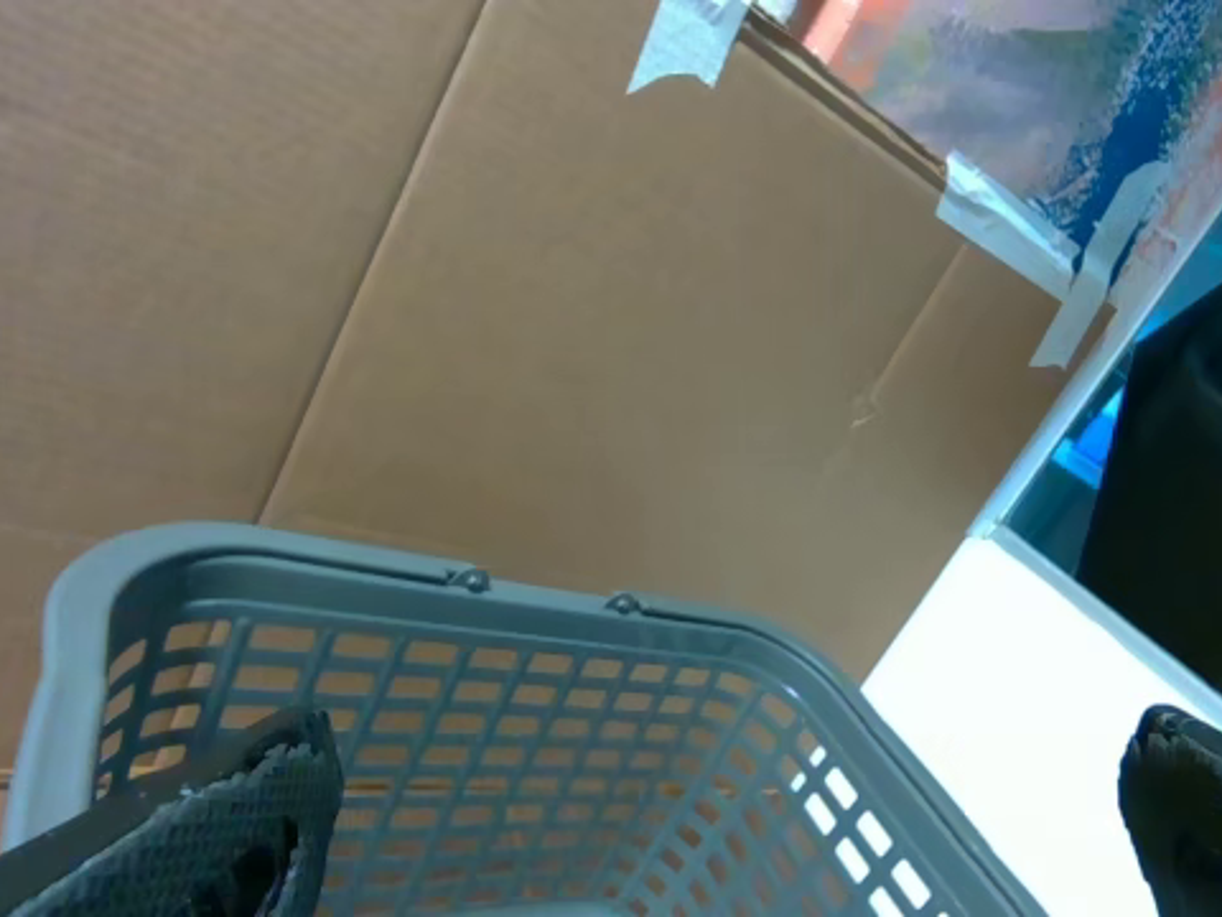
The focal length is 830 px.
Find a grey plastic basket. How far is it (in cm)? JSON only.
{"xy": [614, 760], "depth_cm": 53.4}
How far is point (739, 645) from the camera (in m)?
0.546
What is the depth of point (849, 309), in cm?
59.1
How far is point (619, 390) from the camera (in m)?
0.530
